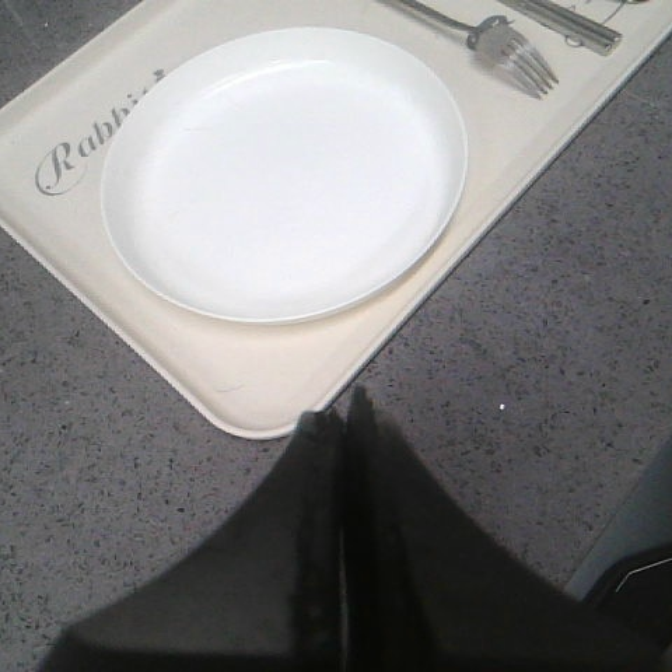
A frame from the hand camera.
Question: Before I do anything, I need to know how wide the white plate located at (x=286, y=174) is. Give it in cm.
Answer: Something like 18.3 centimetres.

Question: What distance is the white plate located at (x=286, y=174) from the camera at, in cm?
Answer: 36.2 centimetres.

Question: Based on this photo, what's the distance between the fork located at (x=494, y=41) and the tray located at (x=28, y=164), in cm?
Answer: That's roughly 27.1 centimetres.

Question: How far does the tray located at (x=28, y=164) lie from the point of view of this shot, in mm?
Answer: Around 390 millimetres.

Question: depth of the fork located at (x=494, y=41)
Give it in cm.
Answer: It's about 38.7 centimetres away.

